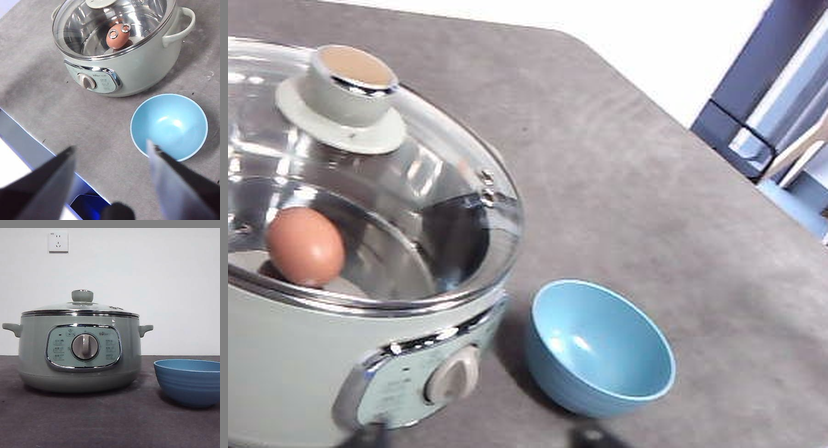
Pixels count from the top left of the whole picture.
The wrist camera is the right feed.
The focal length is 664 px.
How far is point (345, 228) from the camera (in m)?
0.466
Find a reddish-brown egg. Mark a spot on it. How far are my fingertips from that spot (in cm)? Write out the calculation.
Where the fingertips would meet: pixel (480, 436), depth: about 13.3 cm
Reddish-brown egg: pixel (306, 245), depth: about 39.0 cm
Forward = object depth - fingertip depth = 39.0 - 13.3 = 25.7 cm
Right of the fingertips: about -10.2 cm
Down from the fingertips: about -6.1 cm
Distance = sqrt(forward^2 + right^2 + down^2) = sqrt(25.7^2 + (-10.2)^2 + (-6.1)^2) = 28.3 cm
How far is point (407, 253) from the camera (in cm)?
47.9
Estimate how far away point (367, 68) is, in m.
0.348
